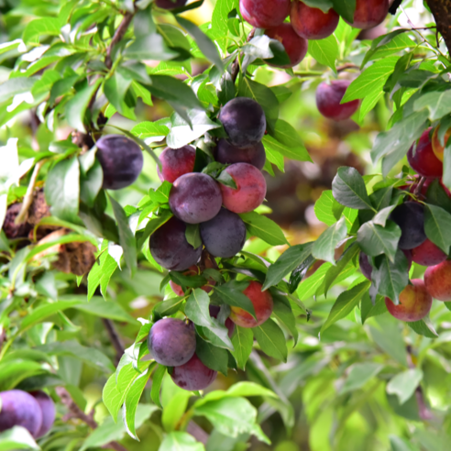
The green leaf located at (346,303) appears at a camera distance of 75.8 cm.
